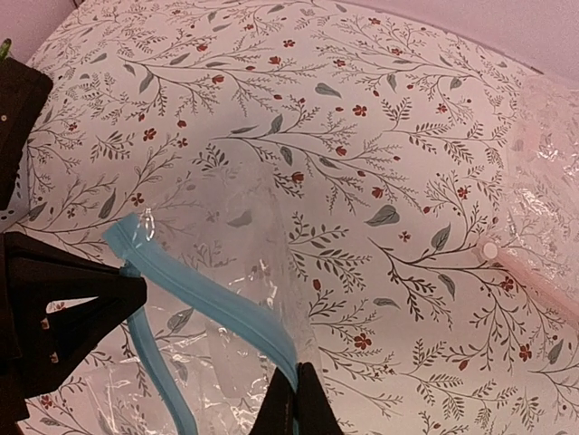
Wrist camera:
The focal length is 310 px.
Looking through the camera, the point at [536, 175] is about 0.298 m away.
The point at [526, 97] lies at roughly 0.346 m from the camera.
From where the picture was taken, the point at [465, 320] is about 0.243 m away.
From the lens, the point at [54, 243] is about 0.266 m away.
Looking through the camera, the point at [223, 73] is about 0.343 m away.
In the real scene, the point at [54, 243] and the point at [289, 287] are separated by 0.257 m, point to point.
